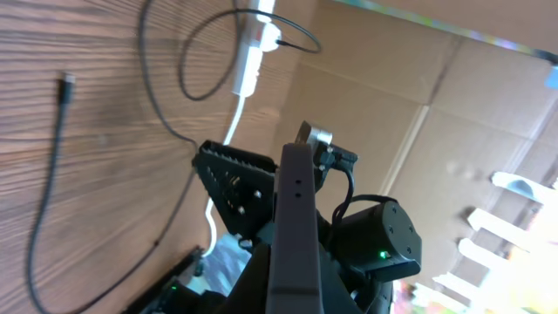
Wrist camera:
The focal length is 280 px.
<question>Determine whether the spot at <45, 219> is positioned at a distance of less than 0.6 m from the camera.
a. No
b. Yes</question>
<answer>b. Yes</answer>
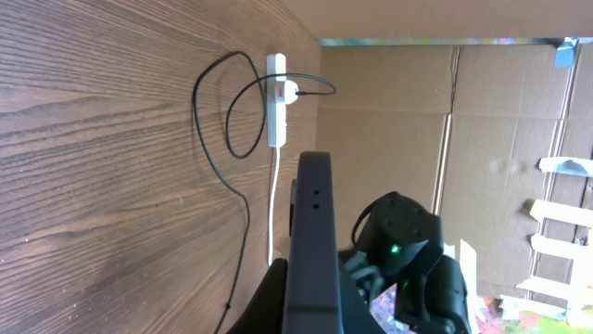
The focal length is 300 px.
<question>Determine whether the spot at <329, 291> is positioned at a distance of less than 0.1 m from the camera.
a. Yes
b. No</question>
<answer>a. Yes</answer>
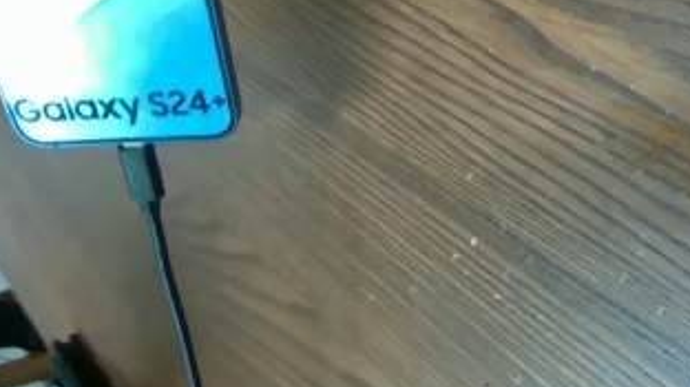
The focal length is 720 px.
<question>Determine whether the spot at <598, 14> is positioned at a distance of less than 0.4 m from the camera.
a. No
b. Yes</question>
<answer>b. Yes</answer>
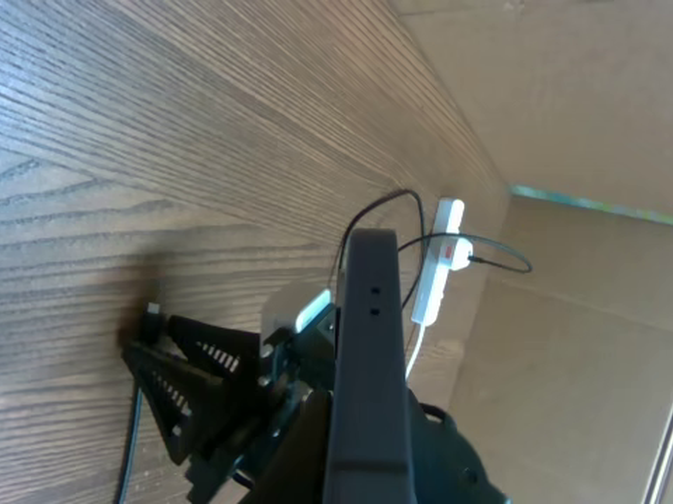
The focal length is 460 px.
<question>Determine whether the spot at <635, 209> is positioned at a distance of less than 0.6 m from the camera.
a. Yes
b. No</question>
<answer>b. No</answer>
